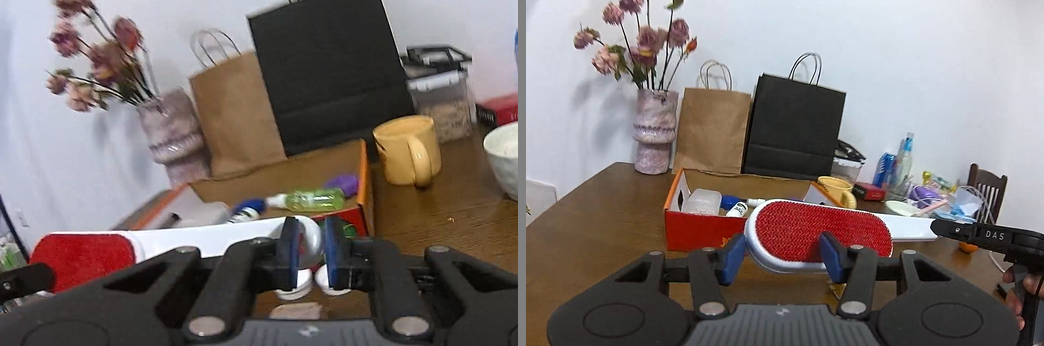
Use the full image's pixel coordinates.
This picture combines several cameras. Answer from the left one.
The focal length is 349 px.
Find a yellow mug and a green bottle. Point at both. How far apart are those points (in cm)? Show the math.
Yellow mug: at (410, 149), depth: about 46.3 cm
Green bottle: at (314, 199), depth: about 49.1 cm
Offset across the image: about 14.9 cm
Depth offset = 49.1 - 46.3 = 2.8 cm
Straight-line distance = sqrt(offset across the image^2 + depth offset^2) = sqrt(14.9^2 + 2.8^2) = 15.2 cm
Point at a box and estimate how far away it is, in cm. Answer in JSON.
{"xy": [365, 183], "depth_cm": 39.0}
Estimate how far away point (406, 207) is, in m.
0.44
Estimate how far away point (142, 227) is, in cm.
45.7
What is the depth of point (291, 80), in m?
0.63
